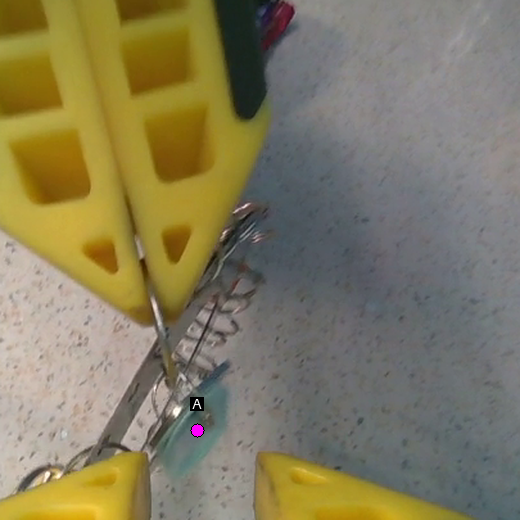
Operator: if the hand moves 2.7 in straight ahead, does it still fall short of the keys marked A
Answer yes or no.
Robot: yes
